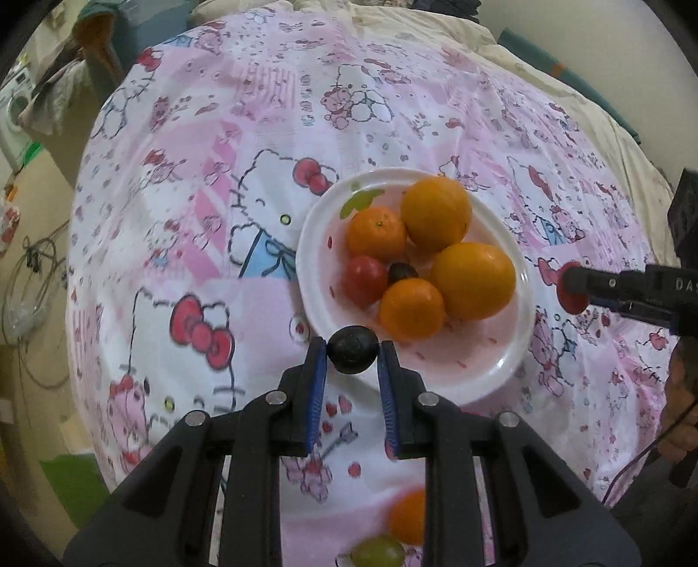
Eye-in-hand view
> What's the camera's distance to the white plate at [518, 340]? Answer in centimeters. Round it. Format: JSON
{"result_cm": 18}
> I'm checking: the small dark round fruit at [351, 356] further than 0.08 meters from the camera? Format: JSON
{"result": true}
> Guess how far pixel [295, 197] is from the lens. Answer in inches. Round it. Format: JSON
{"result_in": 8}
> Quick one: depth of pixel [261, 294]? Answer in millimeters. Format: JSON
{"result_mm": 157}
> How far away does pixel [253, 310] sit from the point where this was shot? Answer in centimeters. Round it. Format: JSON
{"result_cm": 15}
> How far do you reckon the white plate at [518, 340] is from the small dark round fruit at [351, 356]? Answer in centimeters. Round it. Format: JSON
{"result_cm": 15}
